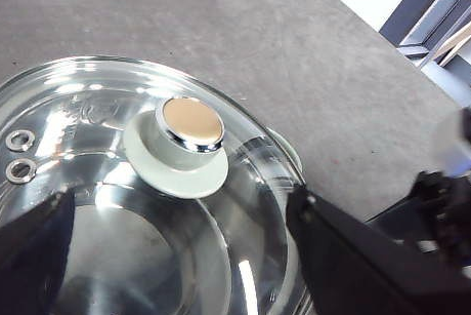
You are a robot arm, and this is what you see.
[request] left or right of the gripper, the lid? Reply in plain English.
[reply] From the hand's current position, the lid is to the left.
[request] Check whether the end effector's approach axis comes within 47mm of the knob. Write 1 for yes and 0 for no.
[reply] 1
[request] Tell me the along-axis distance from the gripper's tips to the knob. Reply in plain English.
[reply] The gripper's remaining advance to be level with the knob is 120mm.
